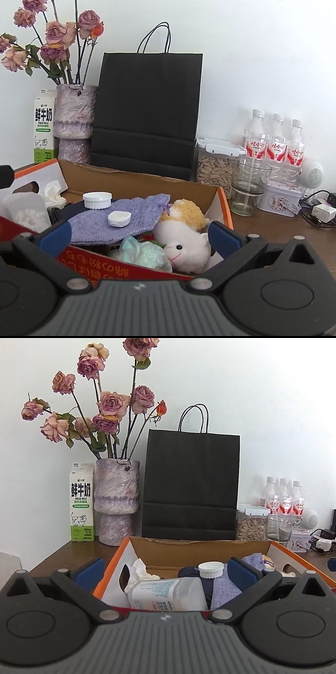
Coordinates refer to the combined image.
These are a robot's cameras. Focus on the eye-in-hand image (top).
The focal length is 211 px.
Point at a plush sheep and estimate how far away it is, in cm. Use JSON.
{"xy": [185, 237], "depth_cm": 23.5}
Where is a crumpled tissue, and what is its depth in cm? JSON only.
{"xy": [53, 193], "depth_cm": 36.1}
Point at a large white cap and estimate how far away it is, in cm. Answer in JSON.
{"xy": [97, 200], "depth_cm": 27.6}
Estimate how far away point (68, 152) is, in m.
0.56
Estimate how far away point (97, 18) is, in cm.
38.2
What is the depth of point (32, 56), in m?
0.49
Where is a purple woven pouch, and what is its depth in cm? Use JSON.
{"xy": [92, 228], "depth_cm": 24.0}
